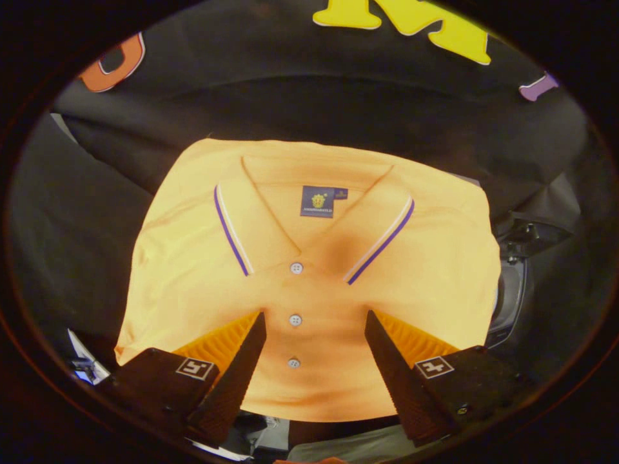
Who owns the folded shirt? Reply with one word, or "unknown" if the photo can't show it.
Unknown

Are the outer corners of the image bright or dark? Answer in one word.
Dark

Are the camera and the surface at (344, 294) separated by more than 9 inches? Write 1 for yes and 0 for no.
0

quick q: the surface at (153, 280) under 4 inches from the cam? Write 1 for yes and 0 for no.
0

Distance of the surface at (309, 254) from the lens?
roughly 6.2 inches

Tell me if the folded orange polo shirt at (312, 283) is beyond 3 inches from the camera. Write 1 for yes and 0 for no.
1

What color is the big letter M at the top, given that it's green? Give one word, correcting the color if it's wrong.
Yellow

